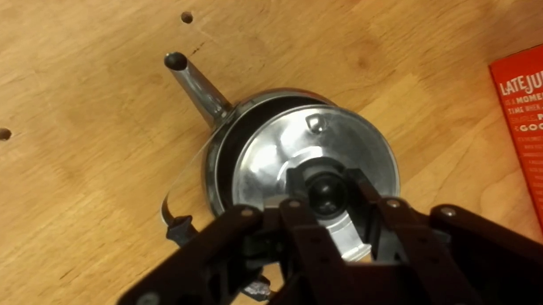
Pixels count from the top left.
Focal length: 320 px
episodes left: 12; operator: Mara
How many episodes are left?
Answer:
12 episodes
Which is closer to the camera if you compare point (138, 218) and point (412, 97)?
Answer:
point (138, 218)
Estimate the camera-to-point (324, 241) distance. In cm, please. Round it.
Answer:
approx. 10 centimetres
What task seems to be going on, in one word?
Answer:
Lid-handling
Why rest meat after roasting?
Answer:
Resting helps the meat keep its juices when it is cut.
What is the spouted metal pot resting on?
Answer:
The spouted metal pot is on a wooden surface.
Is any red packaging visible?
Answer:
Yes, at the right edge.
